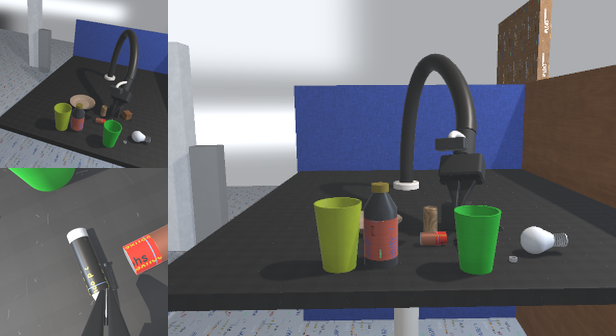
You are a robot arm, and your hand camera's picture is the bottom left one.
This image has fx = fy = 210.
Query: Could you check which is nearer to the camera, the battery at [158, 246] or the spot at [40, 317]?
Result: The battery at [158, 246]
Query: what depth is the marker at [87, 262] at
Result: 17.1cm
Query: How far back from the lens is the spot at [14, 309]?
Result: 19.4cm
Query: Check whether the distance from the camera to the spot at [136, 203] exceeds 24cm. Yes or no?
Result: No
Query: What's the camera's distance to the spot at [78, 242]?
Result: 17.5cm
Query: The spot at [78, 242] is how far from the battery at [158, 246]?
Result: 6.4cm
